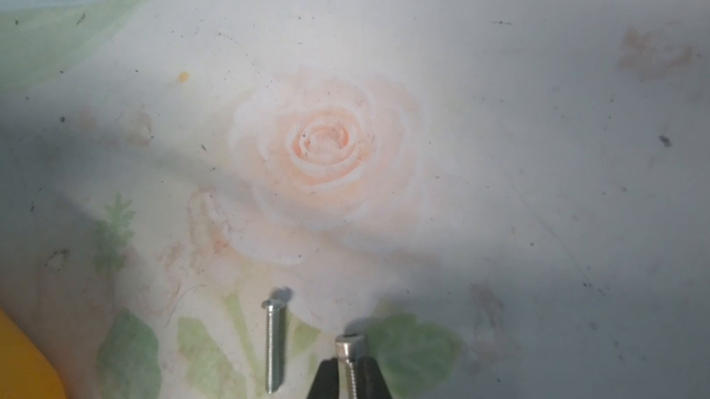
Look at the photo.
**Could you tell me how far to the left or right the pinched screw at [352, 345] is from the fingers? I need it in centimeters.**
right: 0.4

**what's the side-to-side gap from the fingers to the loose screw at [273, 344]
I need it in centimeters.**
left: 2.9

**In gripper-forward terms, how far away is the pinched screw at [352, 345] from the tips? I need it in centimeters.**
2.0

